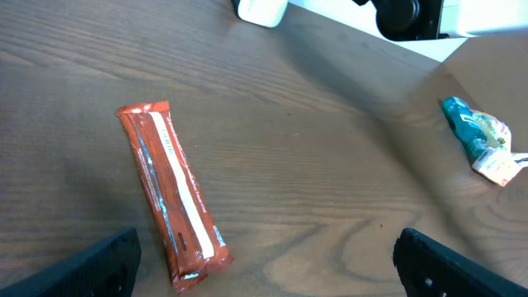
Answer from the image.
Can you tell me the distance from the gripper's fingers to the packet located at (199, 255)? Roughly is fine.
=> Approximately 135 millimeters.
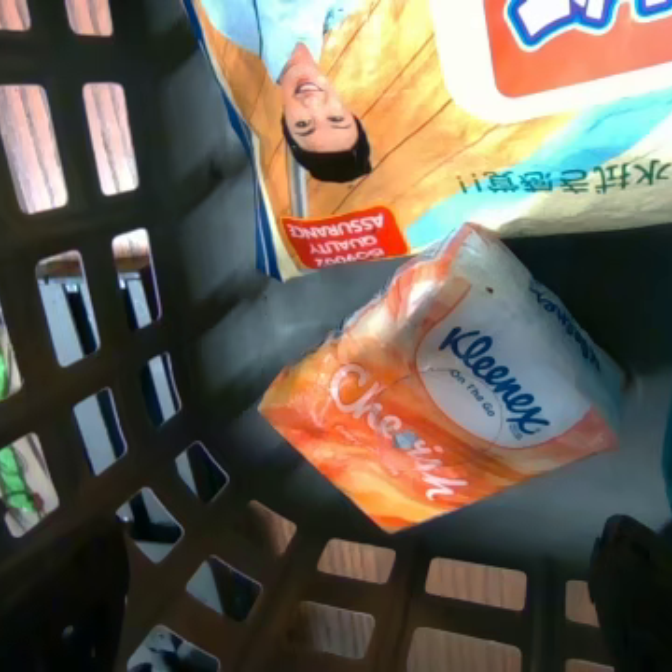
Can you tell me the distance from the gripper's fingers to the crinkled orange-and-white packet located at (452, 398)? Roughly is fine.
=> Approximately 45 millimeters.
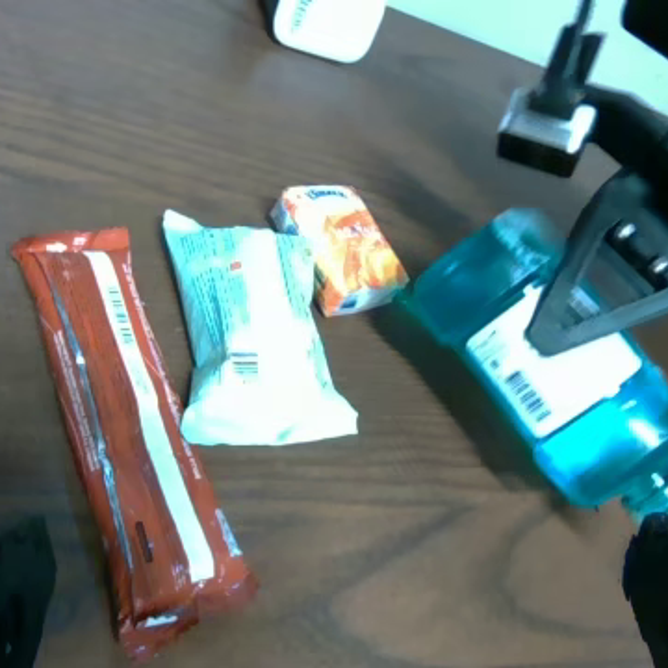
Can you tell me the distance from the gripper's fingers to the packet located at (268, 401)? Roughly is fine.
=> Approximately 157 millimeters.
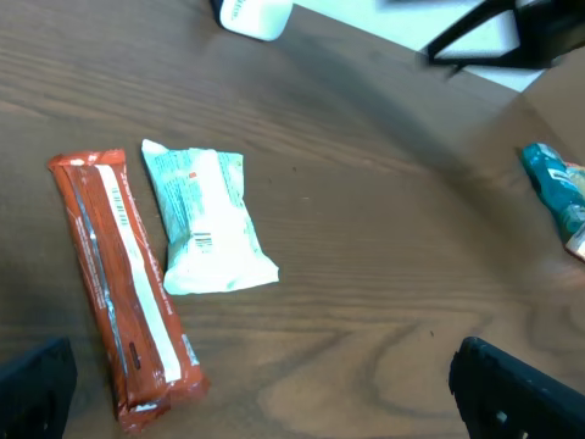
Can you tell me the distance from the gripper's fingers to the packet located at (159, 378)? Roughly is fine.
=> Approximately 135 millimeters.
